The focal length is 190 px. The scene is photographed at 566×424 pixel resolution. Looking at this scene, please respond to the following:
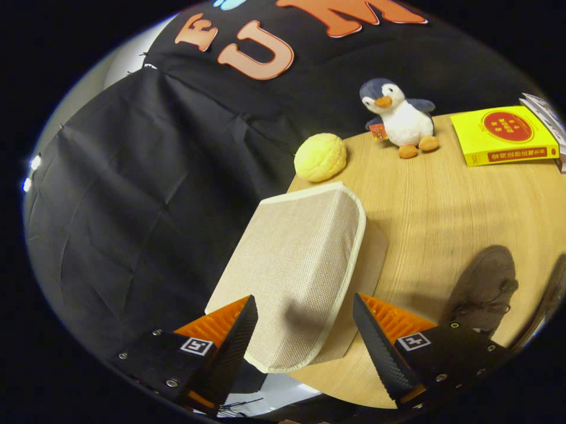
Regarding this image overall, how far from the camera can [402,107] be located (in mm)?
309

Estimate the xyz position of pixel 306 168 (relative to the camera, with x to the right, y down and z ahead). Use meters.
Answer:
(0.064, -0.141, 0.531)

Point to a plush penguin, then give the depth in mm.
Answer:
(401, 118), 326 mm

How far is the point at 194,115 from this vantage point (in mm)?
784

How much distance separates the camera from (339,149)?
495 millimetres

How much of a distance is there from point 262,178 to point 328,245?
83.8 centimetres

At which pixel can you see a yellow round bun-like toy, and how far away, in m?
(321, 157), 0.496 m

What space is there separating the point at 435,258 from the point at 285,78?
0.829m

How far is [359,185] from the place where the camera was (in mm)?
463

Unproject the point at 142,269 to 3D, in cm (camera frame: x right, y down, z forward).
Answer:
(-60.8, 26.4, 62.7)

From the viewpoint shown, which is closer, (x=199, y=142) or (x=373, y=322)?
(x=373, y=322)

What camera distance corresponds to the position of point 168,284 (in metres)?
0.677

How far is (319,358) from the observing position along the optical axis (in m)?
0.177

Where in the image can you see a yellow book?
[502, 135]

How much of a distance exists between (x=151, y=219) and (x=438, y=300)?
0.943 metres

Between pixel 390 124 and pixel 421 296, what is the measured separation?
0.419 metres

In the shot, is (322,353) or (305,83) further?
(305,83)

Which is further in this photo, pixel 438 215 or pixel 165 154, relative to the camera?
pixel 165 154

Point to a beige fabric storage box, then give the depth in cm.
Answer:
(296, 271), 19.3 cm

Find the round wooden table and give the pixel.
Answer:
[451, 200]

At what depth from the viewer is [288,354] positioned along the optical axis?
14.2 centimetres

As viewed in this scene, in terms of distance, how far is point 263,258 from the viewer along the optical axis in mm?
248
